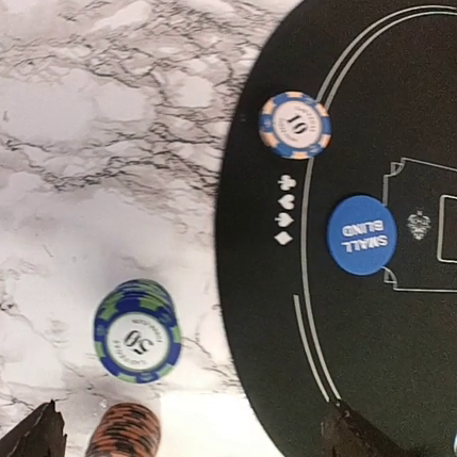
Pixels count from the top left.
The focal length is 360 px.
| side offset the blue button | Right 11 cm |
| gripper-frame vertical shift to the blue-striped chip located at column 294, row 125 | Up 7 cm |
| the blue-striped chip located at column 294, row 125 L/R | Right |
